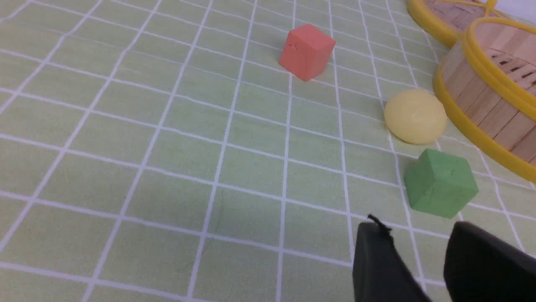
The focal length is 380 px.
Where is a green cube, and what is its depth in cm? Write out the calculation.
Location: (441, 188)
Endpoints: (432, 214), (449, 155)
Span in pixels = √((449 − 432)² + (214 − 155)²) = 61 px
Physical span ≈ 4.7 cm
Distance from the camera = focal length × physical span / span in pixels = 380 × 4.7 / 61 = 29.3 cm
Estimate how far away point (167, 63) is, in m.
0.328
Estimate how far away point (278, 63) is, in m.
0.381
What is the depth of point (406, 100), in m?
0.336
